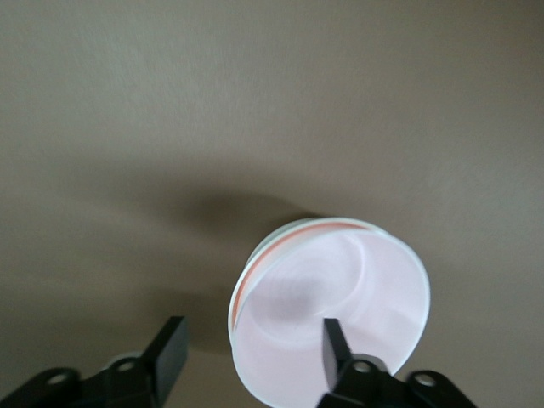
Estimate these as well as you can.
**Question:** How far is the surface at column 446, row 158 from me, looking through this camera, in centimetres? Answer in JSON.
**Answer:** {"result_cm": 23.6}

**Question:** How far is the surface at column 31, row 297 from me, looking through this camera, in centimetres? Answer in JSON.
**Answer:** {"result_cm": 20.3}

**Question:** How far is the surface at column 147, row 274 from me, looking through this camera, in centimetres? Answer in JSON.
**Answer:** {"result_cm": 21.4}

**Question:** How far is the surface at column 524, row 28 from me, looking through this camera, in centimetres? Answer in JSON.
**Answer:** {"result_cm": 22.5}

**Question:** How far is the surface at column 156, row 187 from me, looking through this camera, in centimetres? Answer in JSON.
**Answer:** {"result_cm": 20.3}

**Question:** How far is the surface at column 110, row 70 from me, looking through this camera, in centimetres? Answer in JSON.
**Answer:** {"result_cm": 18.5}

